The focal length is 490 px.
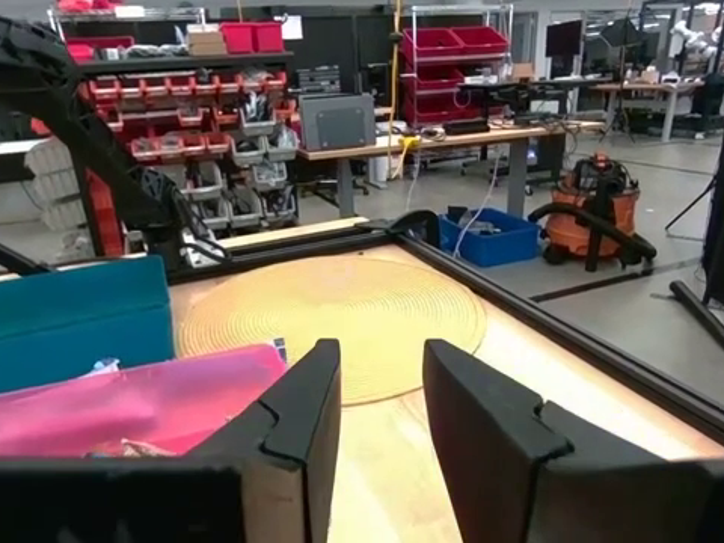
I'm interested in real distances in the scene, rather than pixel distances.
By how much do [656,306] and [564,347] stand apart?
2058mm

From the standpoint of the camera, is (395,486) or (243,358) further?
(243,358)

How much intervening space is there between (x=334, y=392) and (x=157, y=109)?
241.3 cm

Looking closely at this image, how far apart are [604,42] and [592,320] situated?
3.575m

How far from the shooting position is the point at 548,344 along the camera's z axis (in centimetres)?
52.1

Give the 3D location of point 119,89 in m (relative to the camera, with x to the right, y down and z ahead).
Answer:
(-1.055, -0.791, 2.053)

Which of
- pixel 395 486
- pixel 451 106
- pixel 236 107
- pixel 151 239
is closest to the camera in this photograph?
pixel 395 486

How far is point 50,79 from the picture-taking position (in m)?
0.452

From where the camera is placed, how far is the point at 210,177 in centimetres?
232.0

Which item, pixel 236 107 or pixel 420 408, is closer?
pixel 420 408

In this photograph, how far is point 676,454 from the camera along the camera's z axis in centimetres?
37.4

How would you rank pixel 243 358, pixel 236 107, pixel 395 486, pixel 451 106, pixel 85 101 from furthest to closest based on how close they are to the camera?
pixel 451 106
pixel 236 107
pixel 85 101
pixel 243 358
pixel 395 486

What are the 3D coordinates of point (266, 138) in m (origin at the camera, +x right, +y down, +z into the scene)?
(-0.453, -0.627, 2.268)

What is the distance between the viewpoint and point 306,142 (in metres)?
2.285

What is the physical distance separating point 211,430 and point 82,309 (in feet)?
0.987

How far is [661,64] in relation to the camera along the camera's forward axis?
4781 mm

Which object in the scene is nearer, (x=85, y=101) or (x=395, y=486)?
(x=395, y=486)

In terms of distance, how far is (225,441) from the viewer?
0.060 m

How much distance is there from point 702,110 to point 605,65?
1095 mm

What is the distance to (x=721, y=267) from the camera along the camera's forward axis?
2.197 m

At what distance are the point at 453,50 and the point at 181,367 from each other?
330.9cm

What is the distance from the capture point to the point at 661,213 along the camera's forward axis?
3.335 m

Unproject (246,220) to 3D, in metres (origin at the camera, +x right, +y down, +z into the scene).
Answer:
(-0.562, -0.245, 2.335)
